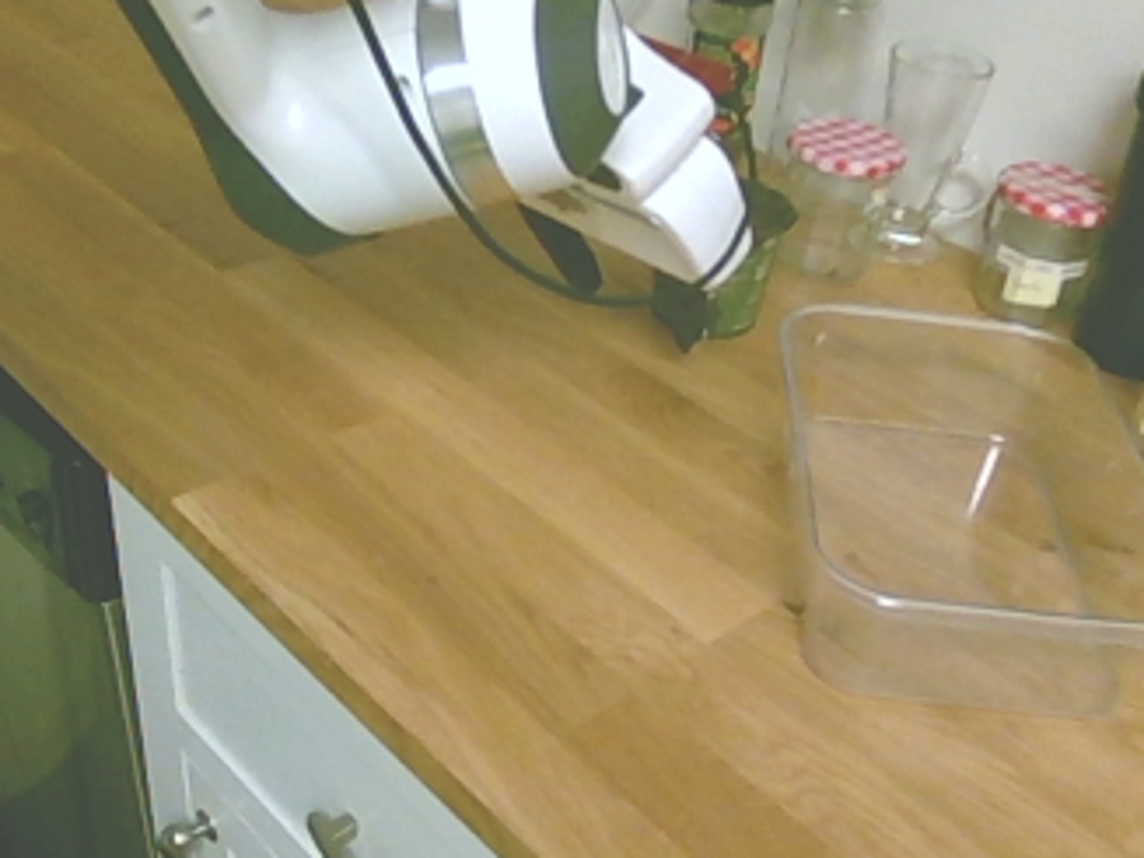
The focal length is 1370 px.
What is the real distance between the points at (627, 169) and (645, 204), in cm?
2.6
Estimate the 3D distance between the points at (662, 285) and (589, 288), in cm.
10.7
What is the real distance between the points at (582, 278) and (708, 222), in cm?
18.5
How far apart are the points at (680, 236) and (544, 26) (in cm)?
16.3
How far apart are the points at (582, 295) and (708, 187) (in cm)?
20.1
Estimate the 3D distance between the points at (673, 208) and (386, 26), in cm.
17.6
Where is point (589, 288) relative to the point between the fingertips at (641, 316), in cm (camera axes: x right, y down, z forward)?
-3.3, -2.0, 1.4
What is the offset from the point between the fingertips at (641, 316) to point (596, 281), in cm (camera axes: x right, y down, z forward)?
-2.8, -2.4, 1.6
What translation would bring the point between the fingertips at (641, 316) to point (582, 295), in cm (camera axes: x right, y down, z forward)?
-3.7, -1.5, 1.2
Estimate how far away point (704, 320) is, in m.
0.816
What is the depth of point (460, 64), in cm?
54.5
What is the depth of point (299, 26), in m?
0.577
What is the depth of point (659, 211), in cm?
67.4
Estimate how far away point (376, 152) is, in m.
0.567
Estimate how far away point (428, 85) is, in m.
0.550
